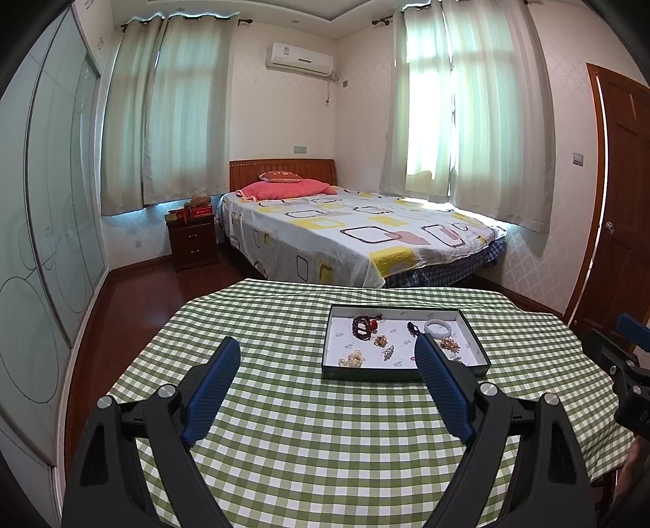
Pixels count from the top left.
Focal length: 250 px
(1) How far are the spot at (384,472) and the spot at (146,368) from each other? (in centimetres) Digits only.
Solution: 47.5
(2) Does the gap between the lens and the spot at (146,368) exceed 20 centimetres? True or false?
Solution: True
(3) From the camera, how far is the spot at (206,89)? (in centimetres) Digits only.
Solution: 173.7
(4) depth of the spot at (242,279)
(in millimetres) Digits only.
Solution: 1921
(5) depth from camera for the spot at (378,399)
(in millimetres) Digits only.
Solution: 375
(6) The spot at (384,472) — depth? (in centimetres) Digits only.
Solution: 24.9
